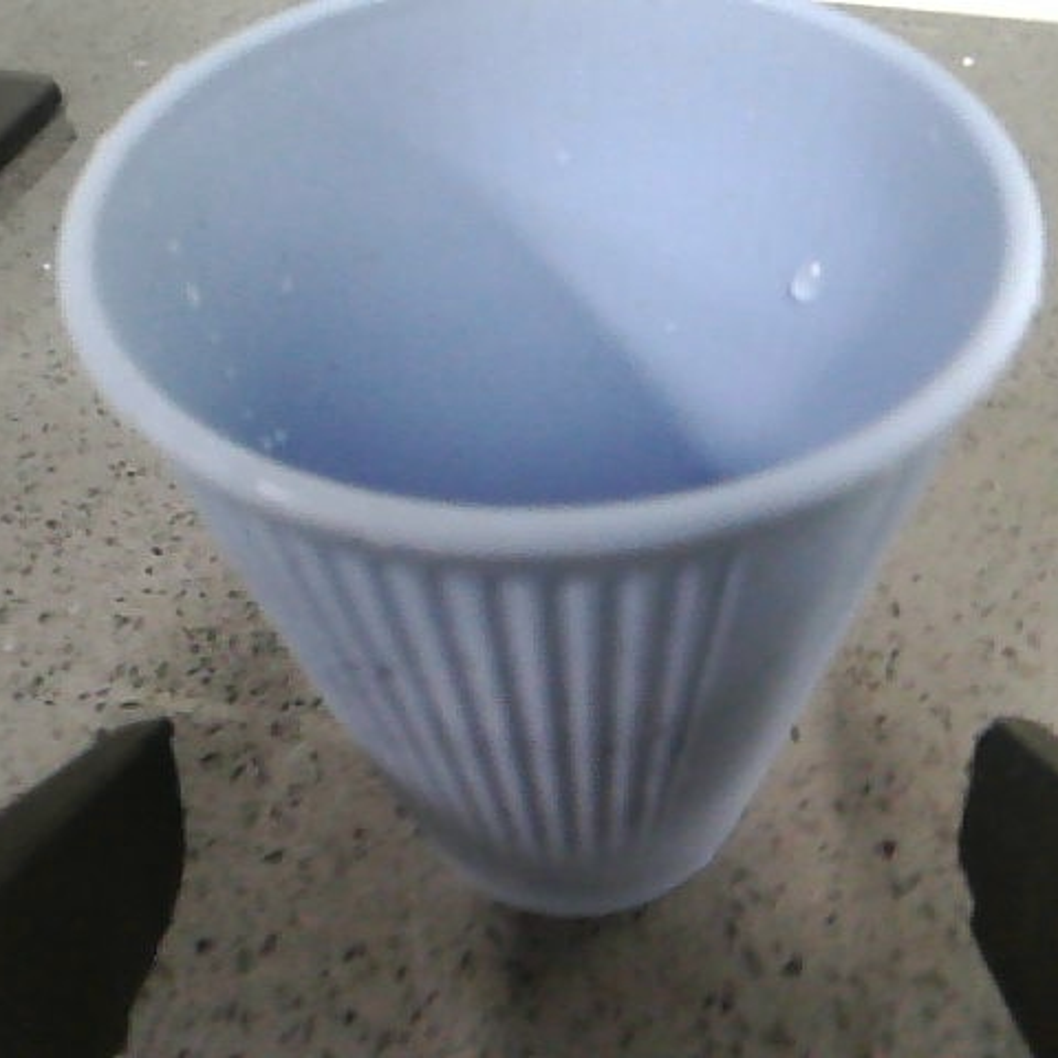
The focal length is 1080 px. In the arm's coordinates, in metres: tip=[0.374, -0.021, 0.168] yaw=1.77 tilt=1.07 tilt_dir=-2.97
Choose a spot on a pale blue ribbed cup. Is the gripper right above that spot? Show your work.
Pale blue ribbed cup: pixel (554, 336)
Spot straight below the gripper: (603, 801)
Offset right in the picture ~ -0.006 m
Offset up in the picture ~ 0.058 m
Picture right, in the arm's axes = (cos(yaw), sin(yaw)) = (cos(1.77), sin(1.77)) = (-0.198, 0.980)
Picture up, in the arm's axes = (-sin(yaw), cos(yaw)) = (-0.980, -0.198)
Move = offset right * picture right + offset up * picture up = -0.006 * (-0.198, 0.980) + 0.058 * (-0.980, -0.198) = (-0.056, -0.017) m
Goal = tip + move = (0.374, -0.021) + (-0.056, -0.017) = (0.318, -0.038) m
Length of the move = sqrt((-0.056)**2 + (-0.017)**2) = 0.059 m
Lined up (within 0.02 m)? 0.059 >= 0.02, so no
